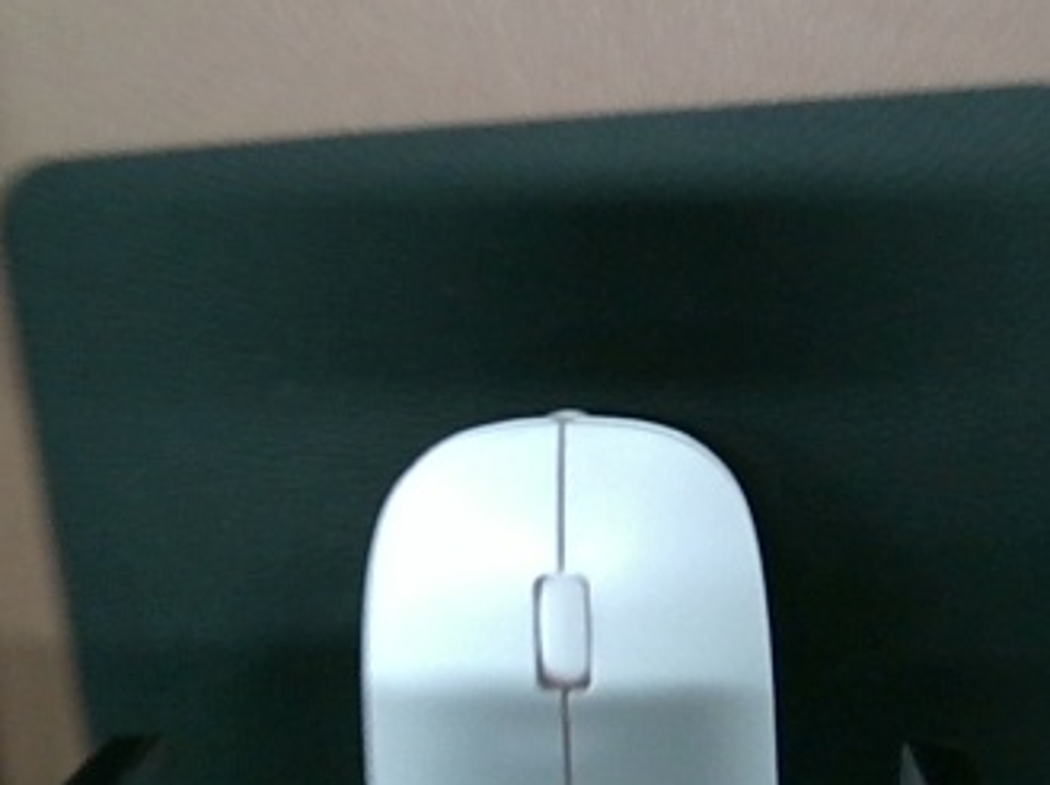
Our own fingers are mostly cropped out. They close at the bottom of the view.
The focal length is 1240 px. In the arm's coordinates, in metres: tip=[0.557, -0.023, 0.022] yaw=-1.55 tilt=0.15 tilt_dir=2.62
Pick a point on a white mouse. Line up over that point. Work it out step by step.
White mouse: pixel (569, 738)
Spot straight below the gripper: (547, 733)
Error right in the image ≈ 0.003 m
Error up in the image ≈ -0.001 m
Image right, in the arm's axes = (cos(yaw), sin(yaw)) = (cos(-1.55), sin(-1.55)) = (0.021, -1.000)
Image up, in the arm's axes = (-sin(yaw), cos(yaw)) = (1.000, 0.021)
Move = error right × image right + error up × image up = 0.003 × (0.021, -1.000) + (-0.001) × (1.000, 0.021) = (-0.001, -0.003) m
Goal = tip + move = (0.557, -0.023) + (-0.001, -0.003) = (0.556, -0.026) m
Distance to move = √((-0.001)² + (-0.003)²) = 0.003 m
Already lined up (within 0.02 m)? 0.003 < 0.02, so yes
